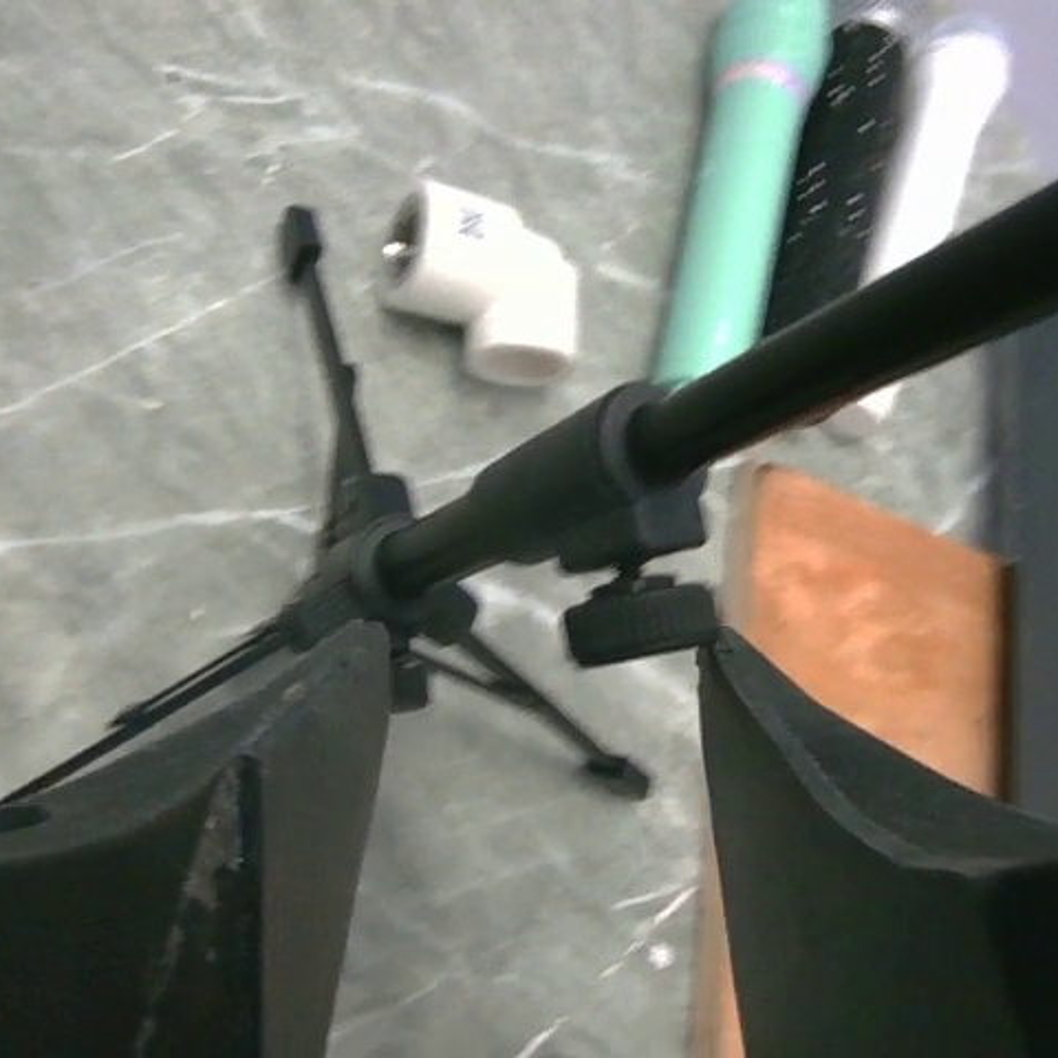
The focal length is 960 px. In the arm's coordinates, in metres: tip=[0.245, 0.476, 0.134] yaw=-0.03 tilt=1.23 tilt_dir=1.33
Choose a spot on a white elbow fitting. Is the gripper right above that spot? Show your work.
White elbow fitting: pixel (477, 274)
Where the gripper would land: (538, 644)
Offset right in the image ~ 0.026 m (as if seen from straight overhead; perspective puts the point's pixel left of the landing spot)
Offset up in the image ~ 0.122 m
Image right, in the arm's axes = (cos(yaw), sin(yaw)) = (cos(-0.03), sin(-0.03)) = (1.000, -0.030)
Image up, in the arm's axes = (-sin(yaw), cos(yaw)) = (0.030, 1.000)
Move = offset right * image right + offset up * image up = 0.026 * (1.000, -0.030) + 0.122 * (0.030, 1.000) = (0.030, 0.121) m
Goal = tip + move = (0.245, 0.476) + (0.030, 0.121) = (0.275, 0.597) m
Length of the move = sqrt(0.030**2 + 0.121**2) = 0.125 m
Lined up (within 0.02 m)? 0.125 >= 0.02, so no
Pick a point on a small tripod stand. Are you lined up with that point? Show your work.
Small tripod stand: pixel (366, 497)
Where the gripper would land: (538, 644)
Offset right in the image ~ -0.009 m
Offset up in the image ~ 0.041 m
Image right, in the arm's axes = (cos(yaw), sin(yaw)) = (cos(-0.03), sin(-0.03)) = (1.000, -0.030)
Image up, in the arm's axes = (-sin(yaw), cos(yaw)) = (0.030, 1.000)
Move = offset right * image right + offset up * image up = -0.009 * (1.000, -0.030) + 0.041 * (0.030, 1.000) = (-0.008, 0.041) m
Goal = tip + move = (0.245, 0.476) + (-0.008, 0.041) = (0.237, 0.517) m
Length of the move = sqrt((-0.008)**2 + 0.041**2) = 0.042 m
Lined up (within 0.02 m)? 0.042 >= 0.02, so no
